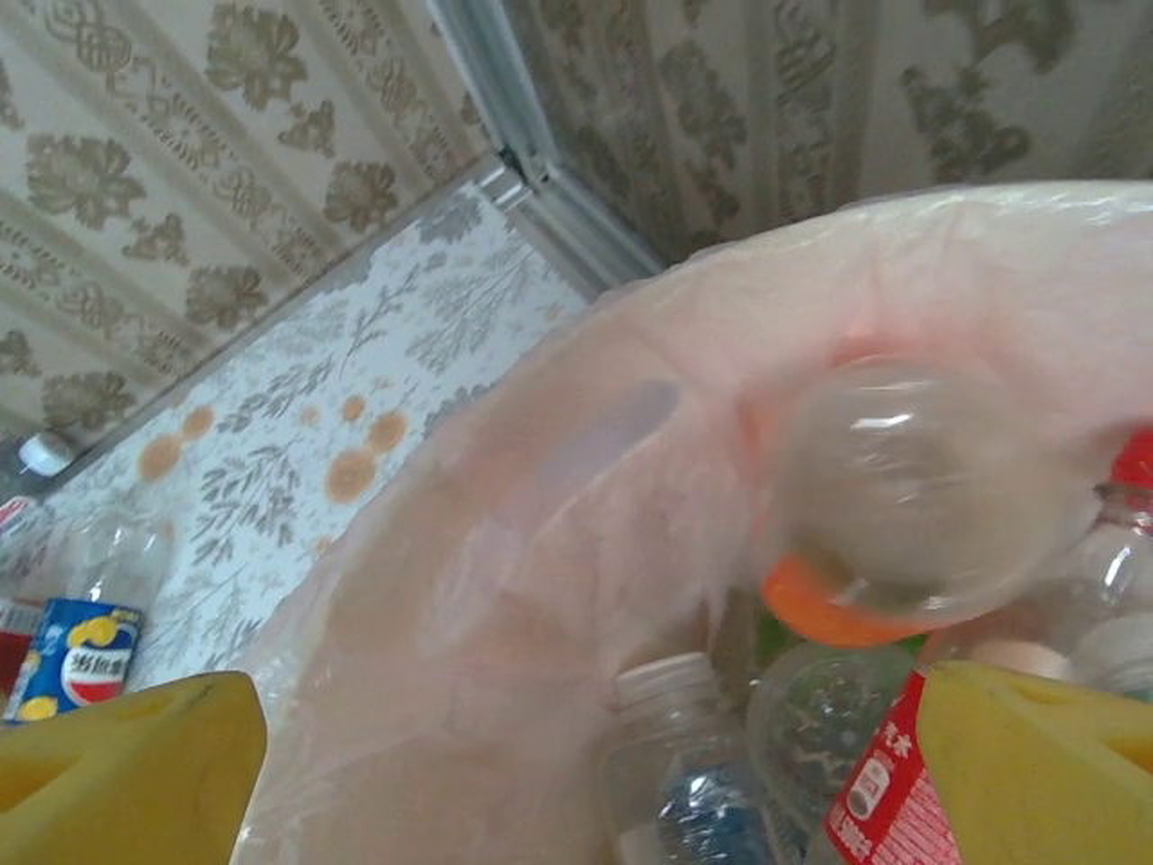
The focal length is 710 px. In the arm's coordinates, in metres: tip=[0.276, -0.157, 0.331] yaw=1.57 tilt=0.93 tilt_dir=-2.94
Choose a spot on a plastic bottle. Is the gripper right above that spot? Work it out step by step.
Plastic bottle: at (678, 737)
Spot straight below the gripper: (716, 750)
Error right in the picture ≈ -0.013 m
Error up in the picture ≈ 0.004 m
Picture right, in the arm's axes = (cos(yaw), sin(yaw)) = (cos(1.57), sin(1.57)) = (0.001, 1.000)
Picture up, in the arm's axes = (-sin(yaw), cos(yaw)) = (-1.000, 0.001)
Move = error right × picture right + error up × picture up = -0.013 × (0.001, 1.000) + 0.004 × (-1.000, 0.001) = (-0.004, -0.013) m
Target = tip + move = (0.276, -0.157) + (-0.004, -0.013) = (0.272, -0.170) m
Distance to move = √((-0.004)² + (-0.013)²) = 0.014 m
Lined up (within 0.02 m)? 0.014 < 0.02, so yes
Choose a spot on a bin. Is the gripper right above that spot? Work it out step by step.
Bin: at (562, 541)
Spot straight below the gripper: (716, 750)
Error right in the picture ≈ -0.028 m
Error up in the picture ≈ 0.050 m
Picture right, in the arm's axes = (cos(yaw), sin(yaw)) = (cos(1.57), sin(1.57)) = (0.001, 1.000)
Picture up, in the arm's axes = (-sin(yaw), cos(yaw)) = (-1.000, 0.001)
Move = error right × picture right + error up × picture up = -0.028 × (0.001, 1.000) + 0.050 × (-1.000, 0.001) = (-0.050, -0.028) m
Target = tip + move = (0.276, -0.157) + (-0.050, -0.028) = (0.226, -0.185) m
Distance to move = √((-0.050)² + (-0.028)²) = 0.057 m
Lined up (within 0.02 m)? 0.057 ≥ 0.02, so no
